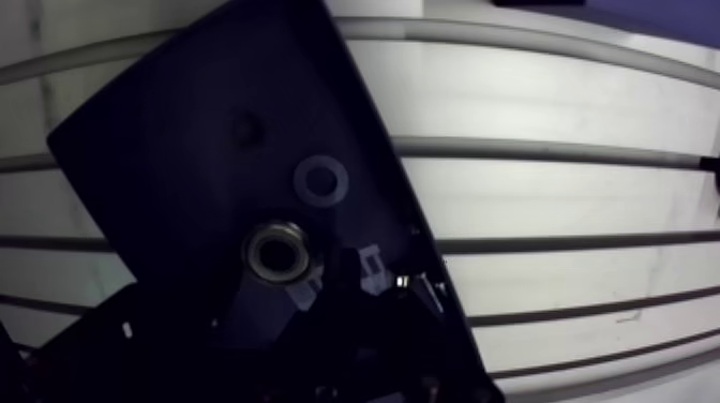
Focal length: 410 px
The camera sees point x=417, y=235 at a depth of 17.5 cm.
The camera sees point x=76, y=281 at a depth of 20.3 cm.
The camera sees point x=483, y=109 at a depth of 16.6 cm.
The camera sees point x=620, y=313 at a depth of 22.3 cm.
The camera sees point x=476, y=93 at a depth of 16.3 cm.
